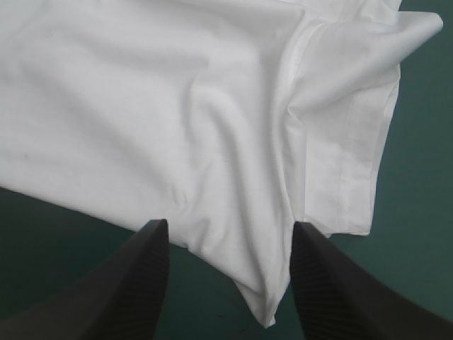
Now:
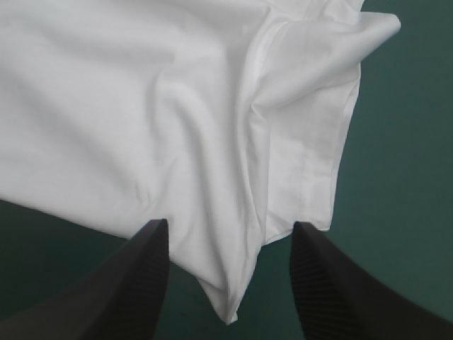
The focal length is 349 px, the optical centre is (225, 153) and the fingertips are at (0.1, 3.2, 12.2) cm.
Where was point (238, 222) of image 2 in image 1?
[275, 226]
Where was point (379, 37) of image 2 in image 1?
[419, 36]
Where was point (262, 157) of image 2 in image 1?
[299, 160]
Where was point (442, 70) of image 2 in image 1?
out of view
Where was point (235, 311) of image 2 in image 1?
[273, 315]
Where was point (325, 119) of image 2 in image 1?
[364, 121]
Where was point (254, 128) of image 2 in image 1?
[290, 131]
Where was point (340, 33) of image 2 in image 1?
[379, 34]
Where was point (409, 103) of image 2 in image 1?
out of view
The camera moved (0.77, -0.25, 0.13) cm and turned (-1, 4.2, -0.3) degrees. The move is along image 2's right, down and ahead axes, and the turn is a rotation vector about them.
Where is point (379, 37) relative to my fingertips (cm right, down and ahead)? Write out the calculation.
Match in image 1: (419, 36)
Lens distortion: small
Without the rotation = (419, 36) rotated by (1, -4.2, 0.3) degrees = (388, 35)
Disparity in x = 388 − 379 = 9 px, too small to triangulate
Depth ≈ 27.0 cm
Right of the camera ≈ 11.7 cm
Down from the camera ≈ -8.9 cm
Offset = (right, down, depth) − fingertips = (11.7, -8.9, 27.0) − (0.1, 3.2, 12.2) = (11.6, -12.1, 14.8) cm
Is that point where the fingertips would close? no
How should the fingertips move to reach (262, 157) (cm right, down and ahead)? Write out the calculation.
Match in image 1: (299, 160)
Lens distortion: small, but the parallax is too slight for a reliable depth
Depth ≈ 27.1 cm
Right of the camera = (x − centre x) × depth / focal length = (262 − 225) × 27.1 / 349 = 2.9 cm
Down from the camera = (y − centre y) × depth / focal length = (157 − 153) × 27.1 / 349 = 0.3 cm
Offset = (right, down, depth) − fingertips = (2.9, 0.3, 27.1) − (0.1, 3.2, 12.2) = (2.8, -2.9, 14.9) cm
Is that point where the fingertips would close? no
